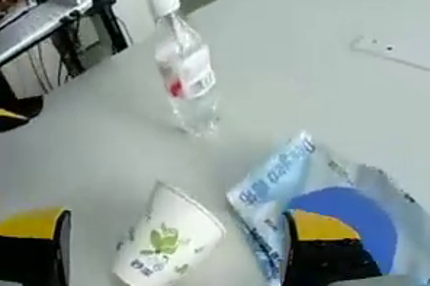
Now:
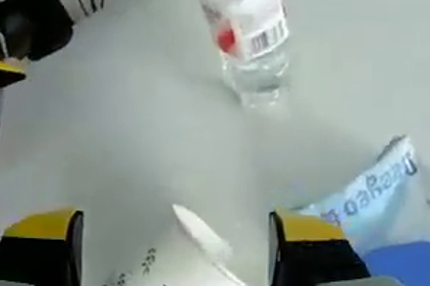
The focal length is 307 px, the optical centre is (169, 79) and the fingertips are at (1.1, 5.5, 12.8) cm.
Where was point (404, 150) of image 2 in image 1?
[303, 136]
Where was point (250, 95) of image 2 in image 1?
[194, 127]
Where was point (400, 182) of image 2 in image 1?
[304, 156]
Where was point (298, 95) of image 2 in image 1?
[226, 121]
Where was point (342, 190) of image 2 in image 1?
[263, 165]
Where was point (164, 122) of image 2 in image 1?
[133, 154]
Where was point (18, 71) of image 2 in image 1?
[21, 118]
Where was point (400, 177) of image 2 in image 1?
[304, 154]
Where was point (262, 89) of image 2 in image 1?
[202, 120]
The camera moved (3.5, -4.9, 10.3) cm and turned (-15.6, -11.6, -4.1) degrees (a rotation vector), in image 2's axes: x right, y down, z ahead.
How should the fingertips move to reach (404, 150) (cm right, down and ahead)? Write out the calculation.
Same point in image 1: (303, 136)
Lens distortion: too large to triangulate
Depth: about 14.5 cm
Right of the camera: about 14.6 cm
Down from the camera: about 4.4 cm
Offset = (right, down, depth) - fingertips = (14.6, 4.4, 14.5) - (1.1, 5.5, 12.8) = (13.5, -1.1, 1.7) cm
If I closed now, would that point be between the fingertips? no
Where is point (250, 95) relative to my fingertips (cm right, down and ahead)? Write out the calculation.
Same point in image 1: (194, 127)
Lens distortion: small
Without the rotation = (194, 127) rotated by (15.6, 11.6, 4.1) degrees = (258, 47)
Disparity in y = 47 - 95 = -48 px
Pixels from centre = 47 - 79 = -32 px
Depth = (focal length * move down - pixels from centre * move ahead) / disparity = (307 * (-4.9) - (-32) * 10.3) / (-48) = (-1504.3 - (-329.6)) / (-48) = -1174.7 / (-48) = 24.5 cm
Right of the camera: about 6.6 cm
Down from the camera: about 1.2 cm
Offset = (right, down, depth) - fingertips = (6.6, 1.2, 24.5) - (1.1, 5.5, 12.8) = (5.5, -4.3, 11.7) cm
If I closed now, would that point be between the fingertips? no
